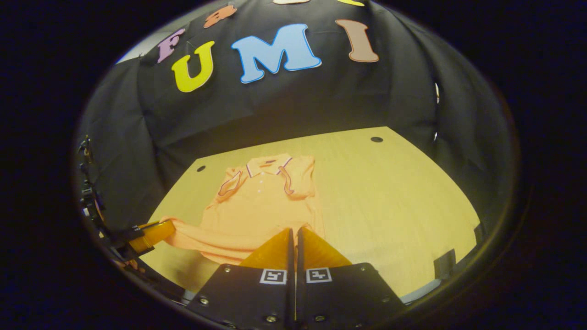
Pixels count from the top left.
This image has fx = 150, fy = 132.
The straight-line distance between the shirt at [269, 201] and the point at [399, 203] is 32 cm.
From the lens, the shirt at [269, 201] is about 36 cm away.
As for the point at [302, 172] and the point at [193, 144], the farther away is the point at [193, 144].
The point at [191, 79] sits 46 cm from the camera.
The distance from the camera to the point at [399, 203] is 27 cm.
